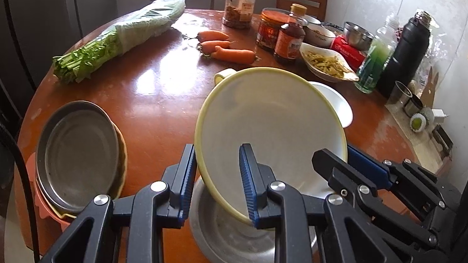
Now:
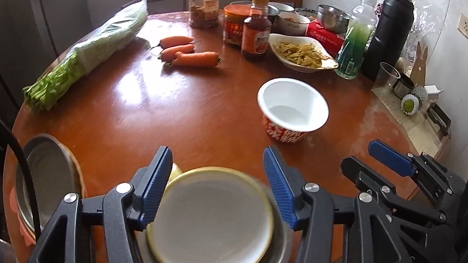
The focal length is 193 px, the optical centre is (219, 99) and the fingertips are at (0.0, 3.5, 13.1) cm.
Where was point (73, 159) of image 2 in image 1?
[118, 130]
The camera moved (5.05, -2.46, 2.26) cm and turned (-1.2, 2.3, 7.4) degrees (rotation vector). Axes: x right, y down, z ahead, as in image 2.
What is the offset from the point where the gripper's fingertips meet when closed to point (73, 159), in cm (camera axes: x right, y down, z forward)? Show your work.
Same point in image 1: (118, 130)
Lens distortion: too large to triangulate
Depth: about 17.2 cm
Right of the camera: about -17.3 cm
Down from the camera: about 7.1 cm
Offset = (right, down, depth) - fingertips = (-17.3, 7.1, 17.2) - (0.0, 3.5, 13.1) = (-17.3, 3.6, 4.1) cm
Between the fingers? no
